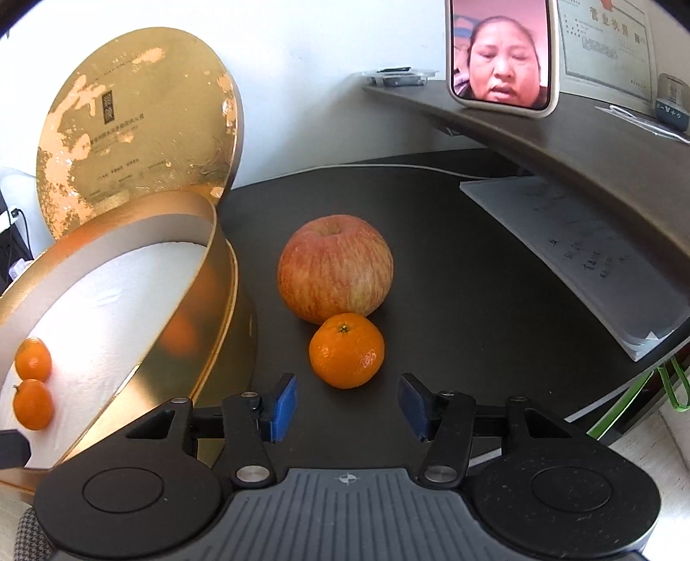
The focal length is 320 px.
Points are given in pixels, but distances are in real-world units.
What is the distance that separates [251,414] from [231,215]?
378 mm

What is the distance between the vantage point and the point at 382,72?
1.267 feet

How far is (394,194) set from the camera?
38.3 cm

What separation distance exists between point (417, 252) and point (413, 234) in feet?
0.107

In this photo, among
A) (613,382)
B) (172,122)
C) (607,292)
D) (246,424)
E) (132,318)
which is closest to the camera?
(246,424)

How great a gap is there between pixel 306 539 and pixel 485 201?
14.92 inches

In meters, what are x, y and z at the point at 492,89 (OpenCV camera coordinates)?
(0.100, -0.151, 0.174)

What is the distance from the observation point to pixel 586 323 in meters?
0.200

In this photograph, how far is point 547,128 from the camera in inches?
5.84

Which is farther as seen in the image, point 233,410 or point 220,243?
point 220,243

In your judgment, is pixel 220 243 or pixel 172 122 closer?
pixel 220 243

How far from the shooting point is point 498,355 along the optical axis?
19.6 cm

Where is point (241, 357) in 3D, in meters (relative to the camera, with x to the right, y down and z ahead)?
(-0.068, 0.033, 0.190)

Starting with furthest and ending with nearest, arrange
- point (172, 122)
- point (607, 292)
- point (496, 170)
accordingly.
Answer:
point (496, 170) > point (172, 122) > point (607, 292)

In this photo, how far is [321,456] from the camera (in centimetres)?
16.3

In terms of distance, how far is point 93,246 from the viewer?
12.45 inches

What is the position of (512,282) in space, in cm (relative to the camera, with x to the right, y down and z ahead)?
(13.4, -1.8, 24.3)

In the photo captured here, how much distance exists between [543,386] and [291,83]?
48.9 cm

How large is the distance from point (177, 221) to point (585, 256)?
0.428 m

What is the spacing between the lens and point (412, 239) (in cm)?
30.4

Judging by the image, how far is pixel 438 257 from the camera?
0.914ft

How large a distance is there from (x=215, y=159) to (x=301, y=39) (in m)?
0.231
